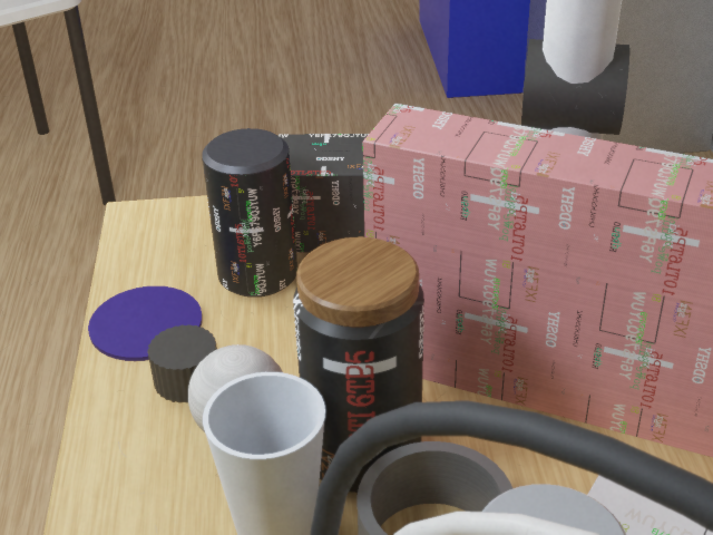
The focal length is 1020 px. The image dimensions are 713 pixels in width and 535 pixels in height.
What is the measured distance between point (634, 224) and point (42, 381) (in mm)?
1320

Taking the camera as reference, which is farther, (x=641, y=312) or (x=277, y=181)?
(x=277, y=181)

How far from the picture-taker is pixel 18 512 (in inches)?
58.41

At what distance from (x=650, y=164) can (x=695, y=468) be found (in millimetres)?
206

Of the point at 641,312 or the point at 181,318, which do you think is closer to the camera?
the point at 641,312

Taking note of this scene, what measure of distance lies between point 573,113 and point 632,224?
21.4 centimetres

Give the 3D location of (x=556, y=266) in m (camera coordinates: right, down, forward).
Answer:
(0.125, 0.000, 0.639)

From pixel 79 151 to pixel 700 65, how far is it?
1.367 meters

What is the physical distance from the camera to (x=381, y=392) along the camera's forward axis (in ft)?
1.974

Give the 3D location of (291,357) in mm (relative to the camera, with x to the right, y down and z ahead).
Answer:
(-49, 67, 765)

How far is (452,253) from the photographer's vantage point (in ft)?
2.184

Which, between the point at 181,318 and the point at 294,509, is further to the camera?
the point at 181,318

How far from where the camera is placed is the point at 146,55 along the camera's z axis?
273.3 centimetres

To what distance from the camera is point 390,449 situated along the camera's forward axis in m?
0.633

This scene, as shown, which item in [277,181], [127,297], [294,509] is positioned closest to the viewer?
[294,509]

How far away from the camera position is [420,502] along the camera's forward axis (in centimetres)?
64.8

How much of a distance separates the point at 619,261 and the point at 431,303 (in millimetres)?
137

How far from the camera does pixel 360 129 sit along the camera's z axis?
2.374 meters

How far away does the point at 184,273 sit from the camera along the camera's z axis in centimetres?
85.3

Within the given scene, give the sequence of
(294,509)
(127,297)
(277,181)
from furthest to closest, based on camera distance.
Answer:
(127,297) > (277,181) > (294,509)

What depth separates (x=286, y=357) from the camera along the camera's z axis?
0.766 m

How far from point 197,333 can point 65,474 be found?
134mm

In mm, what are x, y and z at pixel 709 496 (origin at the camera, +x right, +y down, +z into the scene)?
(99, 64, 287)
